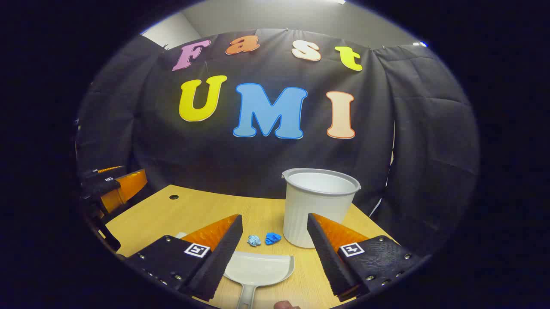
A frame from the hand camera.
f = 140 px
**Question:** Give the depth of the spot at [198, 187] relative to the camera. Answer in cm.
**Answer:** 70.4

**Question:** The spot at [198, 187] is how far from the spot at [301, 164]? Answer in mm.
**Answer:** 610

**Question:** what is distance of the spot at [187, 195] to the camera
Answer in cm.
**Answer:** 60.8

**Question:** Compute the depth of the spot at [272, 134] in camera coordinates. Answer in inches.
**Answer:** 27.1

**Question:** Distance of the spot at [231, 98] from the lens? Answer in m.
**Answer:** 0.651

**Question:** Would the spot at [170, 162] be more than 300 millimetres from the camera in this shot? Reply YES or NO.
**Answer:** YES

